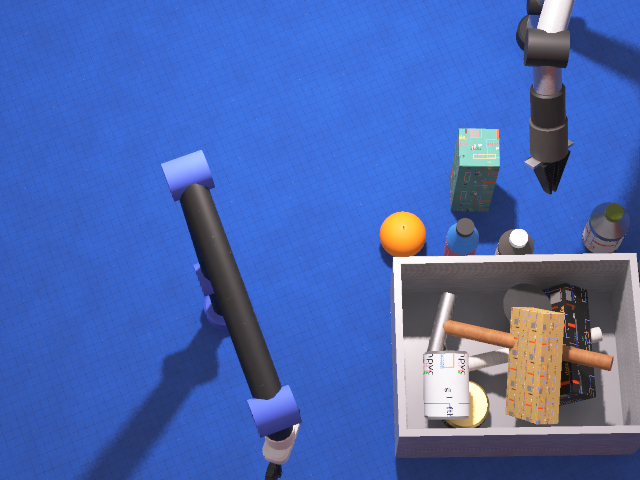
Let me know the depth of the bottle at (461, 239). (Unit: m)
Answer:
2.28
Camera distance of the spot at (503, 423) in m?
Answer:
2.31
From the camera, how far is the box at (535, 365) in m?
Answer:
2.17
Please give distance of the box at (535, 365) from the spot at (572, 385). (Unit: m)
Answer:
0.09
How far away from the viewer does the can at (446, 384) sit in m?
Answer:
2.19
What depth would a depth sensor at the camera report for the spot at (542, 116) in m?
Answer:
2.09
Can you see whether the spot at (116, 39) or the spot at (500, 343) is farther from the camera?
Answer:
spot at (116, 39)
How far away from the viewer does the spot at (613, 277) sit in m?
Answer:
2.32
